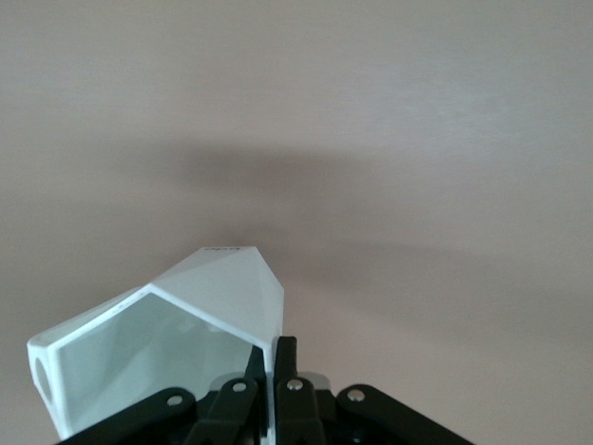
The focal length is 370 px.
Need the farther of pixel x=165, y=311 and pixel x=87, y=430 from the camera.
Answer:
Pixel x=165, y=311.
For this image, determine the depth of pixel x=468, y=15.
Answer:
0.254 m.
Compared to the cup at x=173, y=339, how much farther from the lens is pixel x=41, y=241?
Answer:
0.157 m.
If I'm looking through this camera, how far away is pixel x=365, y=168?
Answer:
0.291 m.
